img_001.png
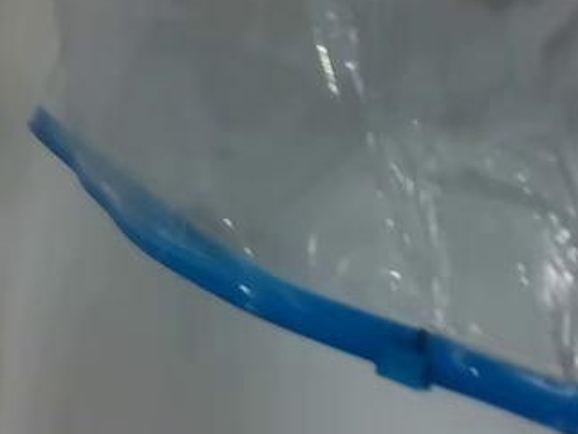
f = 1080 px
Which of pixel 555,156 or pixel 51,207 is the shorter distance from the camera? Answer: Pixel 555,156.
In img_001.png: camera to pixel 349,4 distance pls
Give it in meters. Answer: About 0.330 meters.
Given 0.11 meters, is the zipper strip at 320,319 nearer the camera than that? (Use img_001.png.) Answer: No.
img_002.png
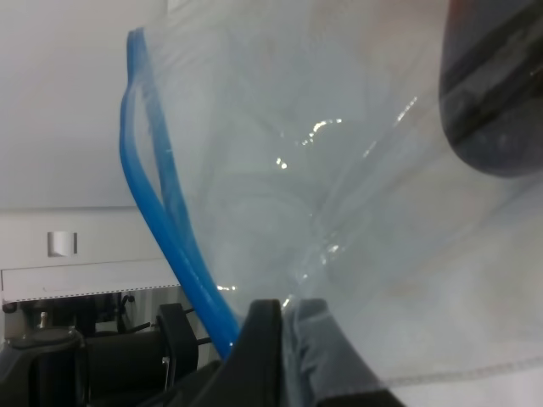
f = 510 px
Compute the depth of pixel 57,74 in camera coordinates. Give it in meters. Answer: About 0.813 meters.
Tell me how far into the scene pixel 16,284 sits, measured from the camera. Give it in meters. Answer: About 1.548 meters.
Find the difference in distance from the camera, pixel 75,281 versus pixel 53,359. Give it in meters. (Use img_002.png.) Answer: About 1.044 meters.
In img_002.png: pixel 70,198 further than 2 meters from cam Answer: No.
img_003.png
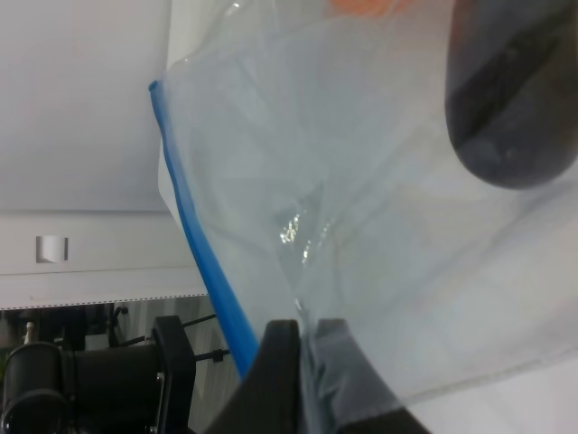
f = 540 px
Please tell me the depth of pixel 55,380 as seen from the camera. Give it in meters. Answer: About 0.548 meters.
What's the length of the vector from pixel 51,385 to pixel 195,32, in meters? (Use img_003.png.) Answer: About 0.441 meters.
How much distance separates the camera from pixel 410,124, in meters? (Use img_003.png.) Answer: About 0.320 meters.
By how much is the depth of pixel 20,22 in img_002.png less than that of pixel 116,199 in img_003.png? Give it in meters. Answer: 0.167 meters.
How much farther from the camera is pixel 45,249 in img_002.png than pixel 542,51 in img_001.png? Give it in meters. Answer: 1.269 meters.
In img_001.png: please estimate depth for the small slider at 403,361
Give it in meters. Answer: About 0.204 meters.
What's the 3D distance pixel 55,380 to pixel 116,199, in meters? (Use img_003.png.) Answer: About 0.432 meters.
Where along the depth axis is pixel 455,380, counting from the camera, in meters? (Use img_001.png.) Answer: About 0.194 meters.
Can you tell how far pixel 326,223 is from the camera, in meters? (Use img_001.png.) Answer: About 0.334 meters.
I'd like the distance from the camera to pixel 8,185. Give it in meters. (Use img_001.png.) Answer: About 0.644 meters.
